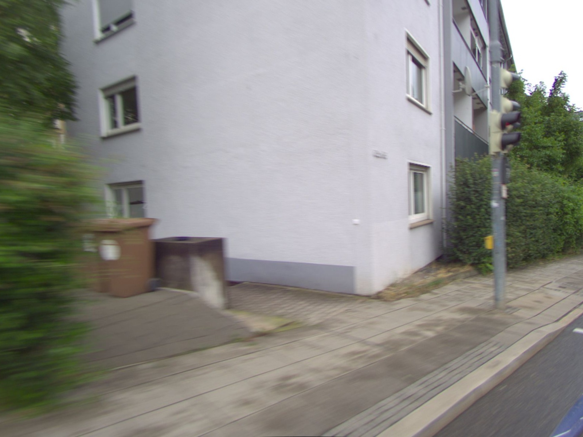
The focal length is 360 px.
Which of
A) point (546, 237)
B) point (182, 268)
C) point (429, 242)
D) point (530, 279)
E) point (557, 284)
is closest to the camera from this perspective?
point (182, 268)

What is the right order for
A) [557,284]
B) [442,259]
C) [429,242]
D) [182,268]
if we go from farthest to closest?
[442,259], [429,242], [557,284], [182,268]

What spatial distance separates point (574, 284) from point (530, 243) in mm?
3029

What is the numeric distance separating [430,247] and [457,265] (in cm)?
80

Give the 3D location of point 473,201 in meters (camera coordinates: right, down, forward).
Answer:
(4.31, -0.38, 8.40)

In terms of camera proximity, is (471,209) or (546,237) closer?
(471,209)

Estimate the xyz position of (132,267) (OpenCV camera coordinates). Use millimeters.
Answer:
(-2200, 652, 5117)

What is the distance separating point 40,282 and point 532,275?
10186mm

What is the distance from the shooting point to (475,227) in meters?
8.43

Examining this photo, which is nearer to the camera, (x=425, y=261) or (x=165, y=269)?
(x=165, y=269)

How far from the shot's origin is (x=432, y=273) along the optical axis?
812 cm

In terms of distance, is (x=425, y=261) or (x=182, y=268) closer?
(x=182, y=268)

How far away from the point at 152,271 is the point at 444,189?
8.35 metres

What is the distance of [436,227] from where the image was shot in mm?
9779

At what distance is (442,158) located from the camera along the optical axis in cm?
1035

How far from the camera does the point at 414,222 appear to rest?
8.44m

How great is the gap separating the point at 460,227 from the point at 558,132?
36.0ft

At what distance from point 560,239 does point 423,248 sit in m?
6.36

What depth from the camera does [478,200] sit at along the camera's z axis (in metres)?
8.23

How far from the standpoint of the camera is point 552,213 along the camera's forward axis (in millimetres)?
10919

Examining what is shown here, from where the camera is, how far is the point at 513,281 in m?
7.52

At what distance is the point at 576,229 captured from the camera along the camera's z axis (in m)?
12.4

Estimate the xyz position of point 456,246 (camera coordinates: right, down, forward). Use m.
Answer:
(4.24, 0.69, 9.11)
